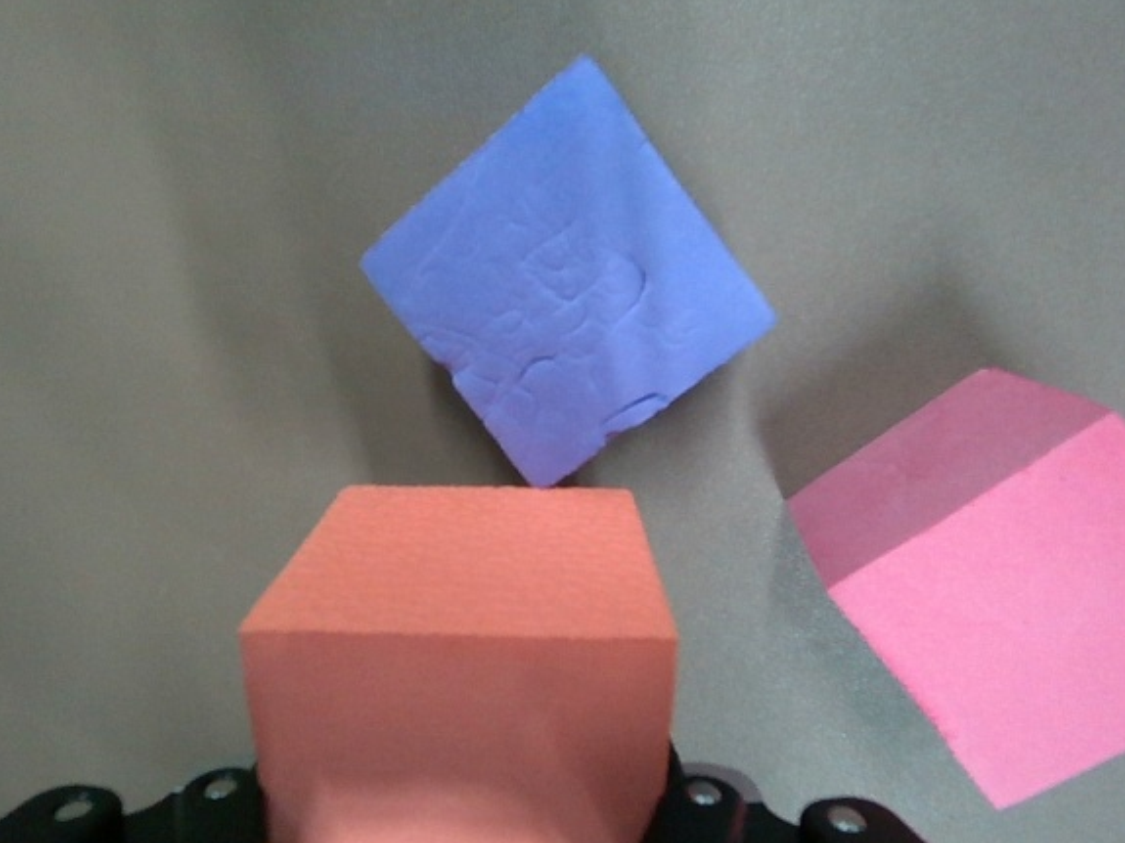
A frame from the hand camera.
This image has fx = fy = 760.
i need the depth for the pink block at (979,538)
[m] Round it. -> About 0.14m from the camera.
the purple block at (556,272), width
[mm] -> 56mm wide.
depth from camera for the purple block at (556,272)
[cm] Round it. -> The depth is 15cm.
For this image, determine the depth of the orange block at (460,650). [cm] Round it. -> Its depth is about 10cm.
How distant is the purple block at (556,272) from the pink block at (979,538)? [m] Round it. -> It comes to 0.09m.
